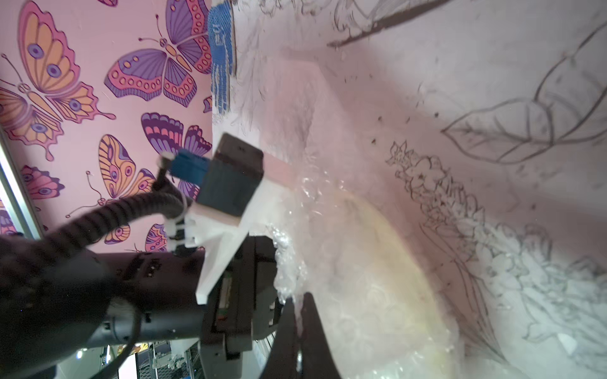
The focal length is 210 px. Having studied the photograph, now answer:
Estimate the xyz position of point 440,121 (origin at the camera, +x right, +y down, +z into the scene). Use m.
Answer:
(0.078, -0.033, 0.117)

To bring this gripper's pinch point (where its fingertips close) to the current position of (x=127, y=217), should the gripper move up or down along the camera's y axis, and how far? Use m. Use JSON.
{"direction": "up", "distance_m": 0.038}

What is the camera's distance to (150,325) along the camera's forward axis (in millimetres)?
134

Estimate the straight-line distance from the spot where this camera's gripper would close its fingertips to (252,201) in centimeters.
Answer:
5.3

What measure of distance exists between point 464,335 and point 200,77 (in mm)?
643

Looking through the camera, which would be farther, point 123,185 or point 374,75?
point 123,185

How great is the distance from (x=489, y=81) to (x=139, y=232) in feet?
2.666

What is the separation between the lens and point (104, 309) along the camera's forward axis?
11.7 centimetres

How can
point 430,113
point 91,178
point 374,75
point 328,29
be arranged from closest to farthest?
point 430,113, point 374,75, point 328,29, point 91,178

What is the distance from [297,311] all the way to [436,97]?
12.4 centimetres

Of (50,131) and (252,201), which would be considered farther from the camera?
(50,131)

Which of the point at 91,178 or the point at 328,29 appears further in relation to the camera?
the point at 91,178

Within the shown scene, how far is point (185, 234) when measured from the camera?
0.128 metres

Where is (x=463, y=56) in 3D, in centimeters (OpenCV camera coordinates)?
(8.2, -6.0, 10.6)

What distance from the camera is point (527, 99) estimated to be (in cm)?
8.9

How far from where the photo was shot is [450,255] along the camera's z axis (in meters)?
0.120

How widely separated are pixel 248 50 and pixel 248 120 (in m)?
0.093

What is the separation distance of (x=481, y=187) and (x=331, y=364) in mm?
104

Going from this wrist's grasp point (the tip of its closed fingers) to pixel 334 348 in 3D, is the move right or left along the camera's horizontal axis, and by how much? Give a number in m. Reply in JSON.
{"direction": "right", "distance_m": 0.021}

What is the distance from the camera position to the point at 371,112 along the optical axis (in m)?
0.152

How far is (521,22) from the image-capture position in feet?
0.291

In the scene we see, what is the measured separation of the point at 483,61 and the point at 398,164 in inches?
2.40

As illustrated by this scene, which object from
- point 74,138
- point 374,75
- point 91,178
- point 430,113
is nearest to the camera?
point 430,113

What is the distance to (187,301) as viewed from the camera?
137mm

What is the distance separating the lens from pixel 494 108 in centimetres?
9.8

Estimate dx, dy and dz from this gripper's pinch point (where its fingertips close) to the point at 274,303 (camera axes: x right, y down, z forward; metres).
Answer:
(-0.019, 0.030, 0.061)

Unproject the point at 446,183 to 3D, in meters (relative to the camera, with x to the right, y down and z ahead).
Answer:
(0.082, -0.001, 0.118)
